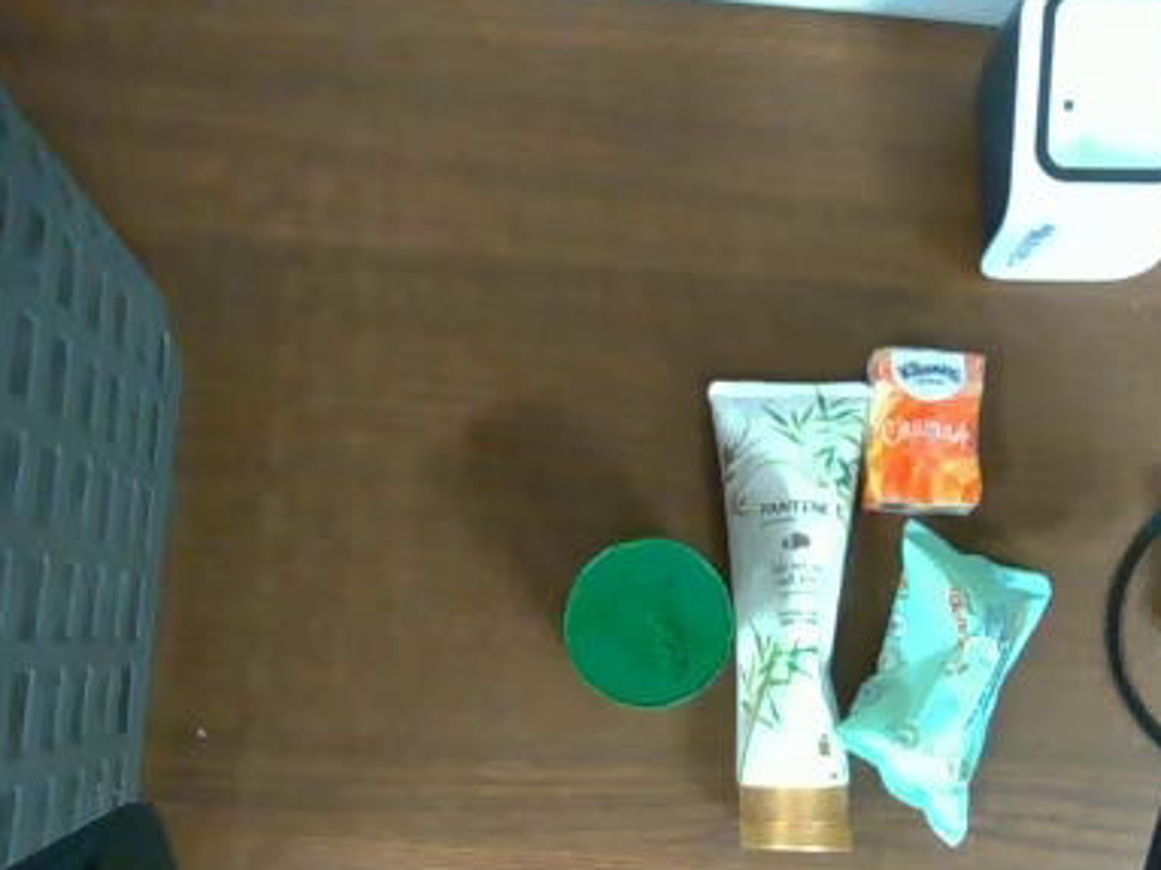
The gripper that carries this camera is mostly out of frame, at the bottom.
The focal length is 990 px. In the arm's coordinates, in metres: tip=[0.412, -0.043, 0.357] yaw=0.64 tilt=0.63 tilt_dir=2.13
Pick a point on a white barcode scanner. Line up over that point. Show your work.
White barcode scanner: pixel (1095, 95)
Spot straight below the gripper: (617, 714)
Offset right in the image ≈ 0.206 m
Offset up in the image ≈ 0.275 m
Image right, in the arm's axes = (cos(yaw), sin(yaw)) = (cos(0.64), sin(0.64)) = (0.802, 0.597)
Image up, in the arm's axes = (-sin(yaw), cos(yaw)) = (-0.597, 0.802)
Move = offset right × image right + offset up × image up = 0.206 × (0.802, 0.597) + 0.275 × (-0.597, 0.802) = (0.001, 0.344) m
Goal = tip + move = (0.412, -0.043) + (0.001, 0.344) = (0.413, 0.301) m
Length of the move = √(0.001² + 0.344²) = 0.344 m
Already lined up (within 0.02 m)? 0.344 ≥ 0.02, so no
